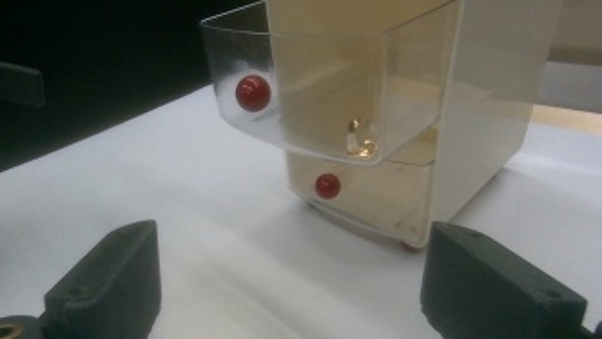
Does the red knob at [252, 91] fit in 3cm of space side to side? yes
